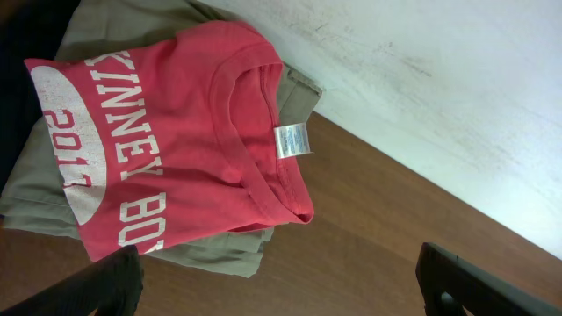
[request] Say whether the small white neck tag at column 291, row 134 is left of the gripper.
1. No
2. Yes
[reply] 1. No
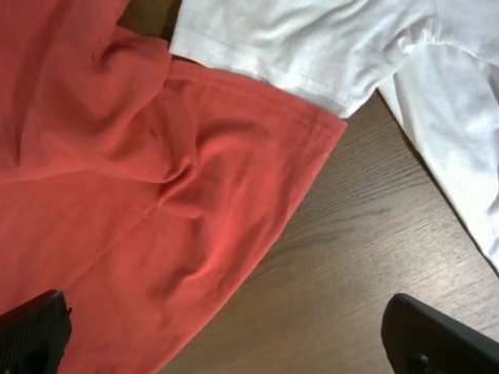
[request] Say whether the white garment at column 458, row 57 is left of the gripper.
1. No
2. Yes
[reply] 1. No
